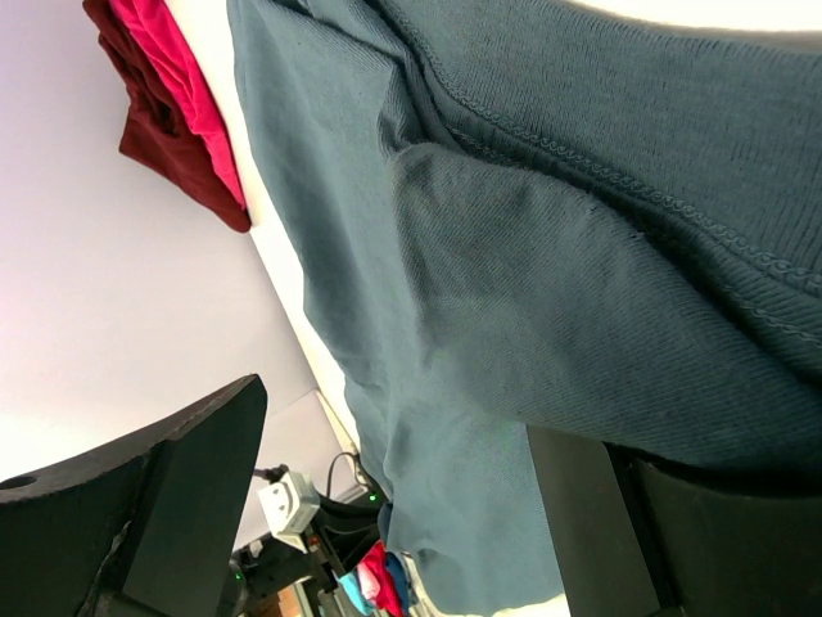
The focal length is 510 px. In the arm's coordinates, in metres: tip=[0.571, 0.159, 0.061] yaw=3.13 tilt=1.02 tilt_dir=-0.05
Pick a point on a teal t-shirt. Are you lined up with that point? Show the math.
Teal t-shirt: pixel (514, 257)
Going straight down, the gripper lands at: (463, 342)
Offset right in the image ≈ 0.019 m
Offset up in the image ≈ 0.053 m
Image right, in the arm's axes = (cos(yaw), sin(yaw)) = (cos(3.13), sin(3.13)) = (-1.000, 0.012)
Image up, in the arm's axes = (-sin(yaw), cos(yaw)) = (-0.012, -1.000)
Move = offset right × image right + offset up × image up = 0.019 × (-1.000, 0.012) + 0.053 × (-0.012, -1.000) = (-0.020, -0.053) m
Goal = tip + move = (0.571, 0.159) + (-0.020, -0.053) = (0.551, 0.106) m
Length of the move = √((-0.020)² + (-0.053)²) = 0.057 m
Lined up (within 0.02 m)? 0.057 ≥ 0.02, so no
